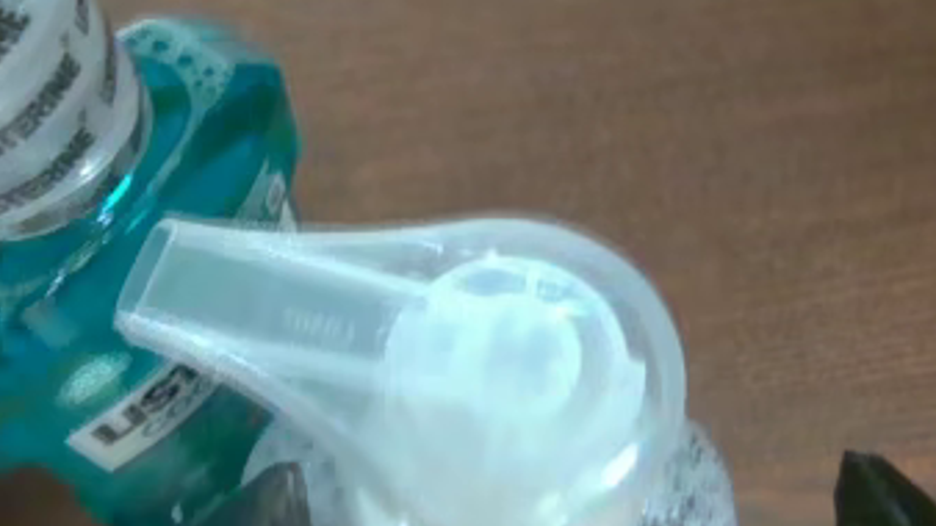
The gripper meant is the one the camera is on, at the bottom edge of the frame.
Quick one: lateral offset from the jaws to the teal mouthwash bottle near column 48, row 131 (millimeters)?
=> 58 mm to the left.
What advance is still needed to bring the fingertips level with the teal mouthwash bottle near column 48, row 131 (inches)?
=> 1.0 in.
